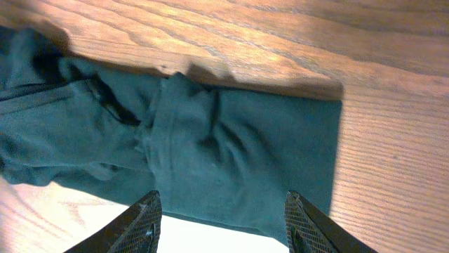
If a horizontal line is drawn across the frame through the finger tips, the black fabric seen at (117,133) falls above it.
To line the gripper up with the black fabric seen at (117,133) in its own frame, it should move 11.6 cm left and 4.1 cm down.
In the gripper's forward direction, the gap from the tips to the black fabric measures 15.1 cm.
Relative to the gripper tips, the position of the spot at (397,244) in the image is lower.
